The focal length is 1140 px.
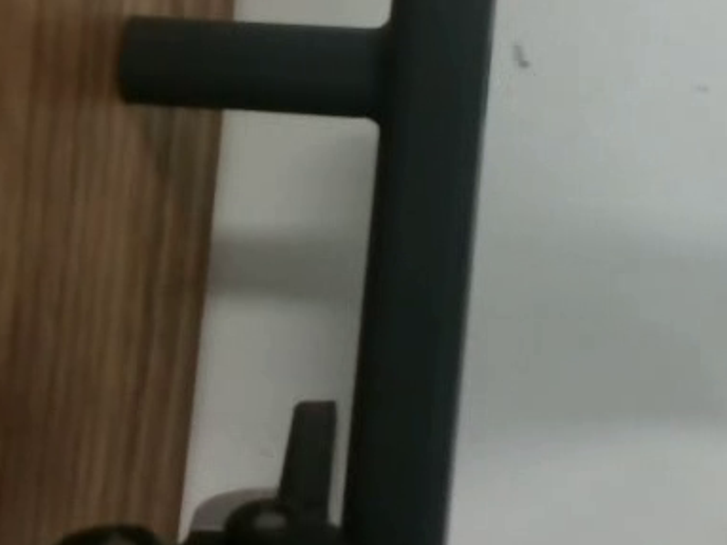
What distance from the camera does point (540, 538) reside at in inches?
9.08

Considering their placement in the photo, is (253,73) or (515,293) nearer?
(253,73)

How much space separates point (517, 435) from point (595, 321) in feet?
0.09

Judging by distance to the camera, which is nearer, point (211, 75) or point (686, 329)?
point (211, 75)

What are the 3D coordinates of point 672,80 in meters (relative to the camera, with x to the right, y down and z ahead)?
(0.062, -0.039, 0.229)

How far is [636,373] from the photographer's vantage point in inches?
8.99

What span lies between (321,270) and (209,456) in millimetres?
45

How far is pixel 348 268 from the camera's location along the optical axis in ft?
0.79

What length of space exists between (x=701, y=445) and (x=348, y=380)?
7.2 centimetres

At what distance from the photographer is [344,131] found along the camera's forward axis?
241mm

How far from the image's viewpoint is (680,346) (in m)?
0.23

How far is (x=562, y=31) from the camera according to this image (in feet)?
0.77

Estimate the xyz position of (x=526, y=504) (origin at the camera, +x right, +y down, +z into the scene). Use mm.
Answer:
(33, 46, 231)

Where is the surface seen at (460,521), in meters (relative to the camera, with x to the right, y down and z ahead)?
(0.020, 0.050, 0.233)

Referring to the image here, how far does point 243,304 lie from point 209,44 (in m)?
0.08

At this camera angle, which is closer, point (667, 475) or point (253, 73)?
point (253, 73)

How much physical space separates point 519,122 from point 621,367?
0.177 feet

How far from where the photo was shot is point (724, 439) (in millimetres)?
225

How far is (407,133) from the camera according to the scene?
15.1 cm

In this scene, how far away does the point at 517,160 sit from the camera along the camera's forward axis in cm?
23.4

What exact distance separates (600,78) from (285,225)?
0.07 metres
